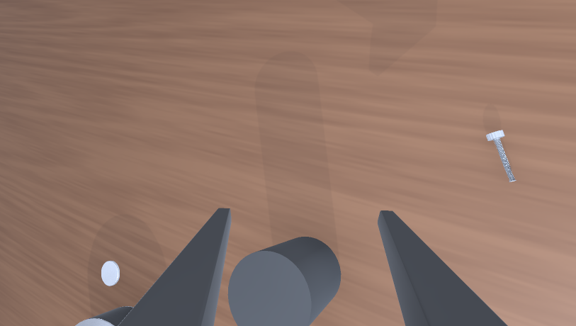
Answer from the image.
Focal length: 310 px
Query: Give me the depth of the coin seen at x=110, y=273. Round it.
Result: 0.25 m.
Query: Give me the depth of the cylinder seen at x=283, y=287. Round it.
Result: 0.14 m.
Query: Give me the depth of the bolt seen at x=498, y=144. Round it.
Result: 0.15 m.
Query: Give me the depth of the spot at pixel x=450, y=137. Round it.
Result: 0.17 m.
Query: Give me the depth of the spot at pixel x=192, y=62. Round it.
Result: 0.24 m.
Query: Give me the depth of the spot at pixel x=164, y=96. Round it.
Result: 0.25 m.
